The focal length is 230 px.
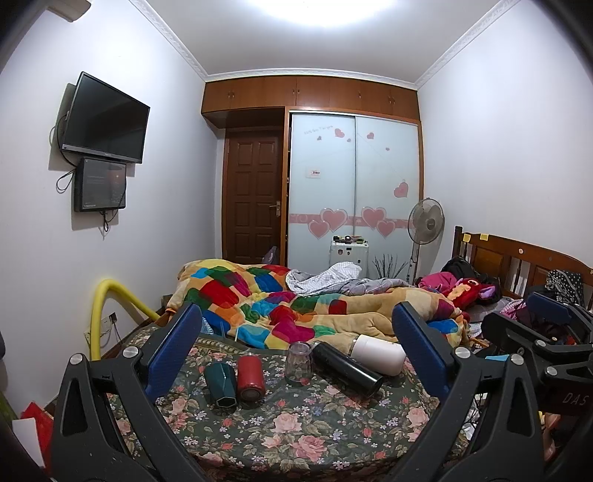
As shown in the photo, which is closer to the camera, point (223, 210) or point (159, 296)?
point (159, 296)

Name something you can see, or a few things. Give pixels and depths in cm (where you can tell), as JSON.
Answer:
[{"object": "colourful patchwork quilt", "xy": [296, 307]}, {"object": "floral cloth", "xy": [304, 437]}, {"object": "white cup", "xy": [377, 353], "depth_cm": 47.0}, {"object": "clear glass", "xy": [298, 363]}, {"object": "green faceted cup", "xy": [220, 386], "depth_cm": 37.9}, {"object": "red cup", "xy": [250, 376], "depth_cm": 42.4}]

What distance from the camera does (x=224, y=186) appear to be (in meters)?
3.024

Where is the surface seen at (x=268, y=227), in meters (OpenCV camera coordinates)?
(-0.379, -0.153, 3.076)

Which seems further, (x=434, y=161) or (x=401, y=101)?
(x=401, y=101)

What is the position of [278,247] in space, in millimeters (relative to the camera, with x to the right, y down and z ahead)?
(-240, 111, 3049)

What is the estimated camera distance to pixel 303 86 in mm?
2163

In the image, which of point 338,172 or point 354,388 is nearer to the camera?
point 354,388

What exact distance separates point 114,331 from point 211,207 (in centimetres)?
215.8

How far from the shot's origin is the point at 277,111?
232.8cm

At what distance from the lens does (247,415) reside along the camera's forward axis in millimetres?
360

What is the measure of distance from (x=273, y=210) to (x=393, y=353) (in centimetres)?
271.9

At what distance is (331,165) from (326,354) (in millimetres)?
2137

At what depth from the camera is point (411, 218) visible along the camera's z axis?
5.969 feet

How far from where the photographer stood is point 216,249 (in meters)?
3.152

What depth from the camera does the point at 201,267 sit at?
1136 mm

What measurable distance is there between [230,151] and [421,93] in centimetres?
264.5

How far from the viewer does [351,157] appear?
2.302 m
